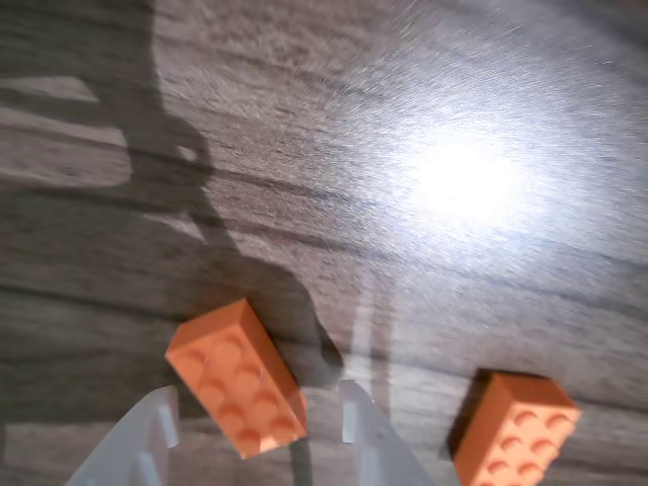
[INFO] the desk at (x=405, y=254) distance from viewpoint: 2.8 in
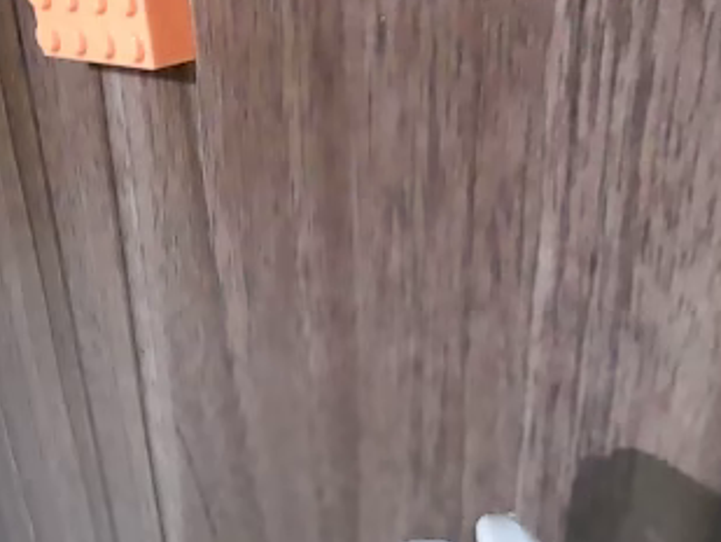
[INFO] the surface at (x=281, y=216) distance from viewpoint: 6.3 in
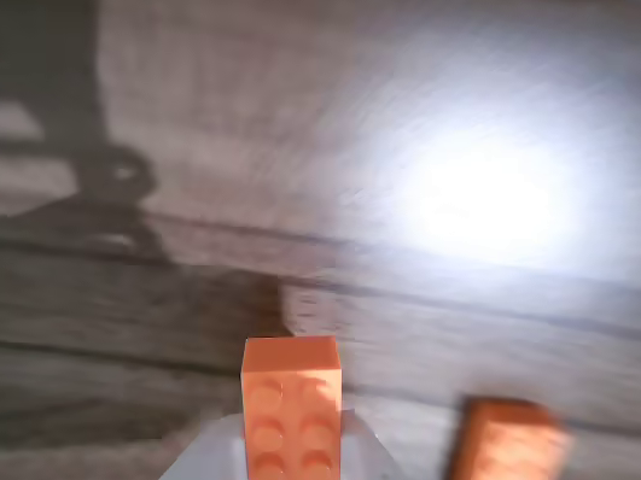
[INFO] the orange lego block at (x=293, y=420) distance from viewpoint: 3.1 in
